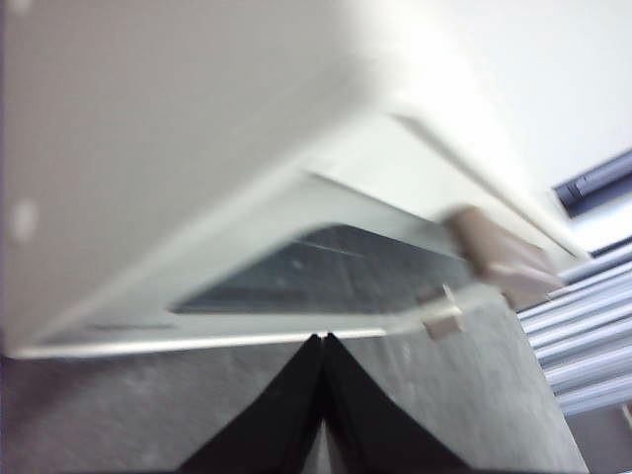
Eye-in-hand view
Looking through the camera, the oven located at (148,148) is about 131 millimetres away.
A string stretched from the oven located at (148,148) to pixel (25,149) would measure 91 millimetres.
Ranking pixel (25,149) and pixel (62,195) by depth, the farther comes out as pixel (25,149).
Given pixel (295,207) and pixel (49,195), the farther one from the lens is pixel (49,195).
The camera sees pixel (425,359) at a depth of 543 millimetres.
